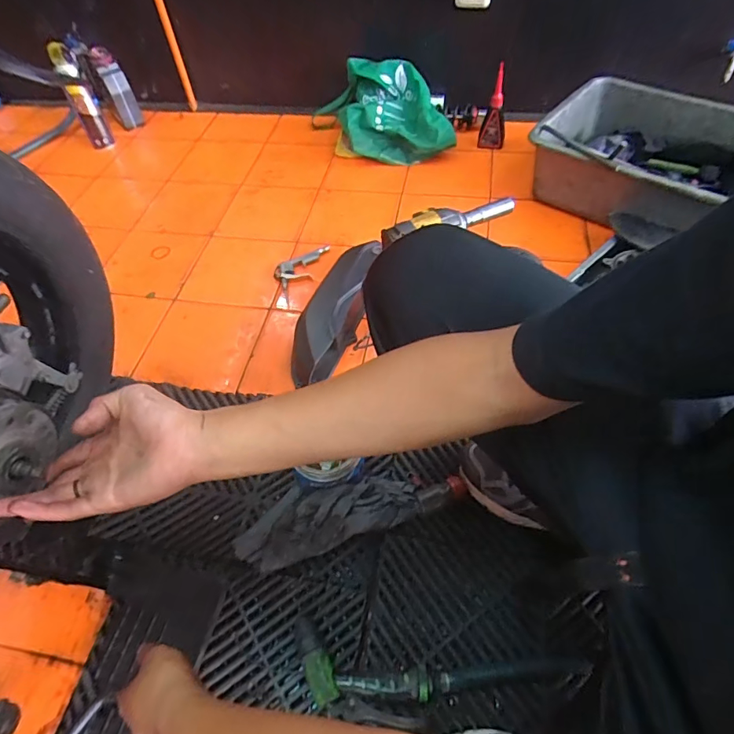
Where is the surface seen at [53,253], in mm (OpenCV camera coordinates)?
(-371, -134, 548)

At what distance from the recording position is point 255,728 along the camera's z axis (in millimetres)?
279

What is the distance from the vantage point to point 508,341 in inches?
12.98

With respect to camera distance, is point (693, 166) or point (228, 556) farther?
point (693, 166)

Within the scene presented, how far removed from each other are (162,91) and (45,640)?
1.348m

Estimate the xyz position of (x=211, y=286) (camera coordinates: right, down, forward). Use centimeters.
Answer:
(-30.6, -15.7, 91.1)

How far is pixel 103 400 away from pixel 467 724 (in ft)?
1.636

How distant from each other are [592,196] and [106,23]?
123.3cm

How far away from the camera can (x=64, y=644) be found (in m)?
0.556

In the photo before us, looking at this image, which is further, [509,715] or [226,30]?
[226,30]

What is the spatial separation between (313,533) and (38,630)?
0.353 metres

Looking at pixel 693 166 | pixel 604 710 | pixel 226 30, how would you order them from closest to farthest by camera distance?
pixel 604 710 < pixel 693 166 < pixel 226 30

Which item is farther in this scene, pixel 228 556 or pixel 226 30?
pixel 226 30

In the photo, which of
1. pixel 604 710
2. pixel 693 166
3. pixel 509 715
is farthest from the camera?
pixel 693 166

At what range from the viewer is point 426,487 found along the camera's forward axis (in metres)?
0.646

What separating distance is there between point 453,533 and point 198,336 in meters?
0.547

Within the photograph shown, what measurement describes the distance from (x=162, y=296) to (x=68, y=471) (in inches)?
22.96

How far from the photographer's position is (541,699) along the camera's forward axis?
511mm

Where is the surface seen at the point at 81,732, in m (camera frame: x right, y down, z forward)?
(-0.303, 0.388, 0.488)

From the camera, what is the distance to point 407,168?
1125 mm

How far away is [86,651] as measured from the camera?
1.817 feet

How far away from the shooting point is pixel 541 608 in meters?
0.565

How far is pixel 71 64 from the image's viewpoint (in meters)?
1.046
